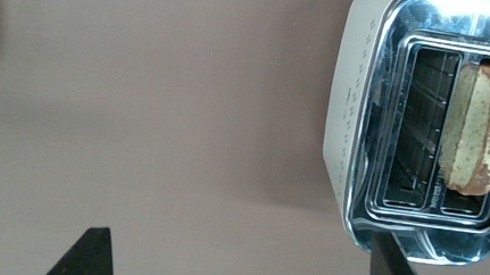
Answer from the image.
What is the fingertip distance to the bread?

25.0 centimeters

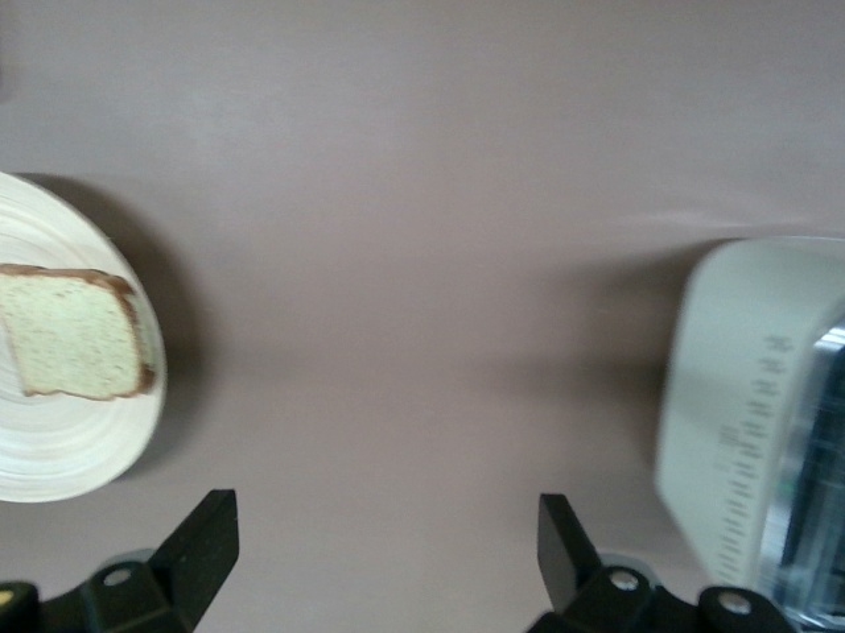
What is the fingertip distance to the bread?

37.9 centimeters

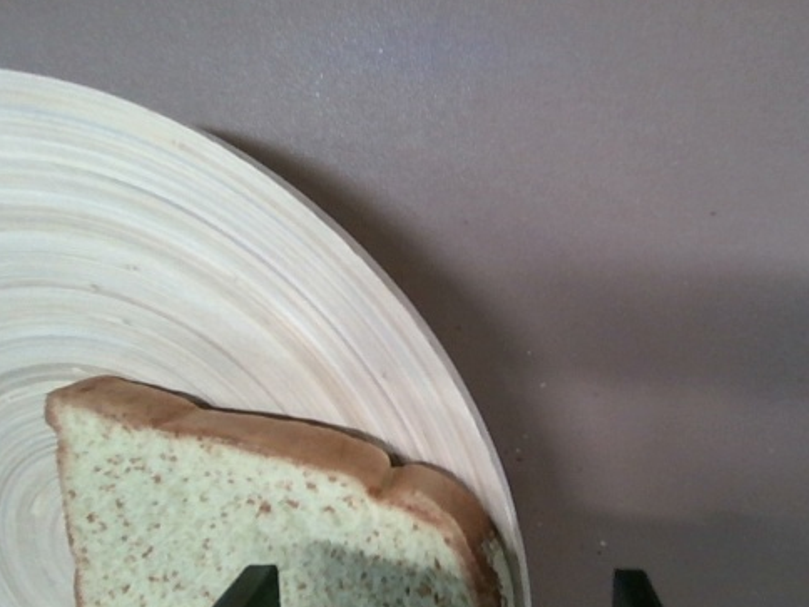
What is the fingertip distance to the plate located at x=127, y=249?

12.7 centimeters

